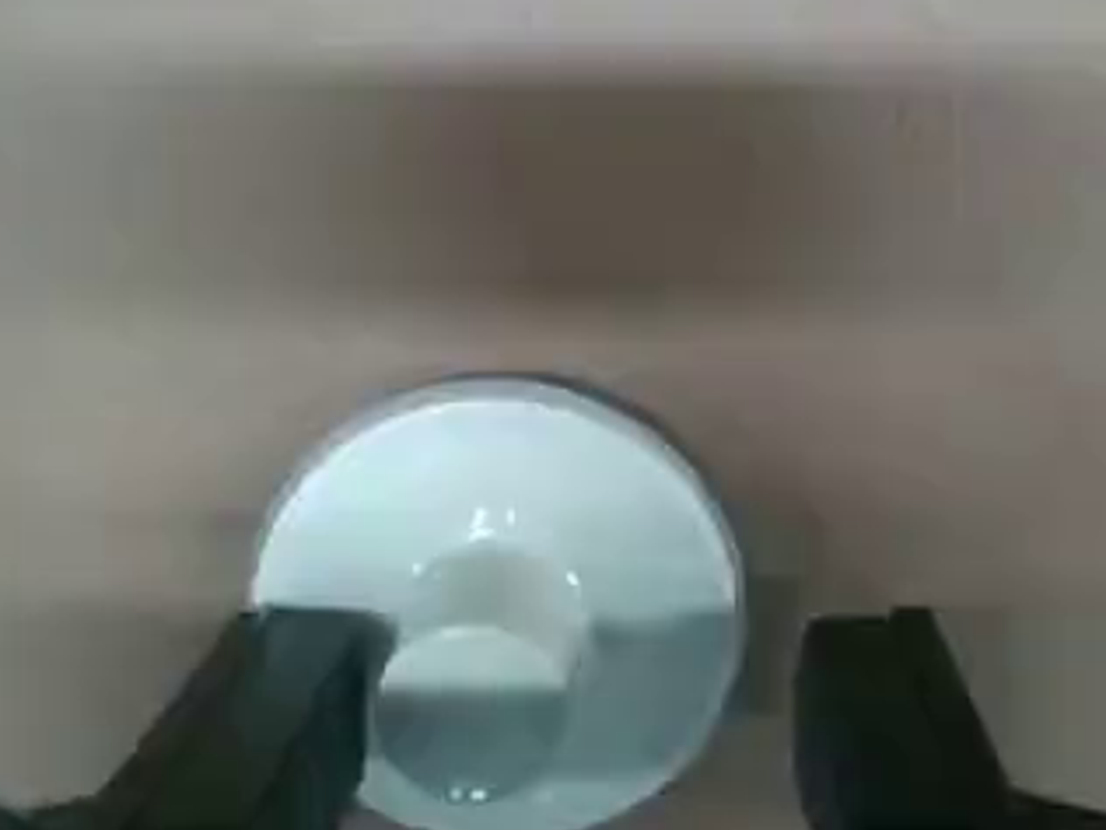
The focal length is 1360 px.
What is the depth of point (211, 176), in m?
0.161
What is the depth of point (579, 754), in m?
0.157
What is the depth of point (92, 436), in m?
0.167
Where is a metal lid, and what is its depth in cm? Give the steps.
Pixel: (495, 600)
Edge pixels: (396, 399), (629, 806)
Size in the image = sqrt((629 - 396)^2 + (806 - 399)^2) = 469 px
Real size: about 5.5 cm
Depth = focal length * real size / size in the image = 1360 * 5.5 / 469 = 15.9 cm
